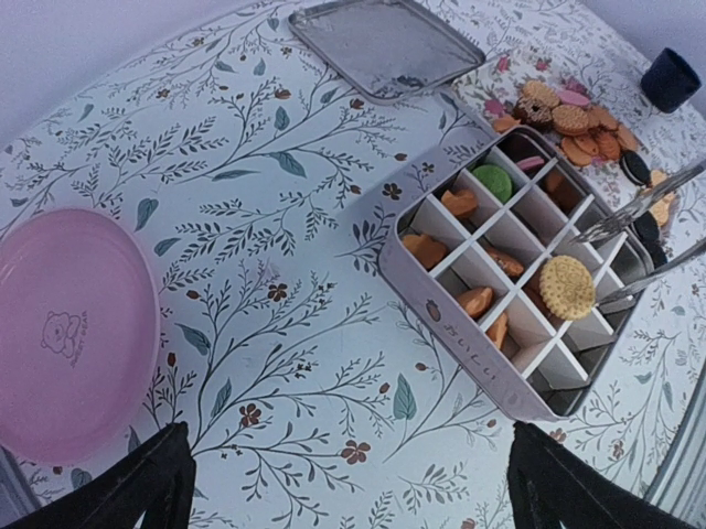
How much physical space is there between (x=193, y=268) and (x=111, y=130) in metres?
0.185

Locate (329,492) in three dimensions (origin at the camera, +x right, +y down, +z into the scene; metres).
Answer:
(-0.014, 0.157, 0.221)

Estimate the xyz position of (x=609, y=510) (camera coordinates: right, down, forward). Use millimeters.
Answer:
(49, 48, 48)

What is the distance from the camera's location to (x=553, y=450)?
73mm

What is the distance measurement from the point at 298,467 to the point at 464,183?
0.237 meters

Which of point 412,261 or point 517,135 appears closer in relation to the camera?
point 412,261

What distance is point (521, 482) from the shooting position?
0.082 meters

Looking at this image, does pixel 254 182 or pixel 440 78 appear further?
pixel 440 78

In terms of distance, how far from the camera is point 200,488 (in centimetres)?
21.0

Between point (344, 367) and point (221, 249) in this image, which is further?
point (221, 249)

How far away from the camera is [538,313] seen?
23.0cm

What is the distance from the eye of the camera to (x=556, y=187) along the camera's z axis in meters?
0.305

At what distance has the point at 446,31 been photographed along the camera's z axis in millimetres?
419

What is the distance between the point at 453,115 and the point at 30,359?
452 mm

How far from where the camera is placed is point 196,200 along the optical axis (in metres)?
0.291

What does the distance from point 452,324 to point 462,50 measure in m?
0.358

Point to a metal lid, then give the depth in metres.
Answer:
[386,45], 0.392 metres

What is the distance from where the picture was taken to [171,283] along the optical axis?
262mm

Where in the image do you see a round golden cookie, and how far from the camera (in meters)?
[568,287], 0.232 meters
